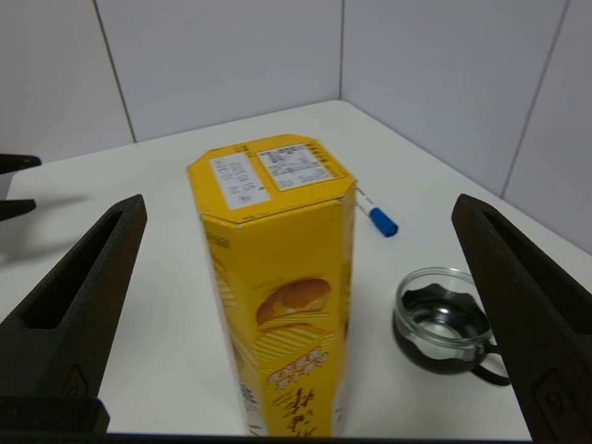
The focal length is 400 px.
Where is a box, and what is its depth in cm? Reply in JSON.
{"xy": [272, 185], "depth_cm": 15.0}
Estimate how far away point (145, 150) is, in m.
0.68
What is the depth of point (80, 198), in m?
0.56
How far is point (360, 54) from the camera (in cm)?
69.5
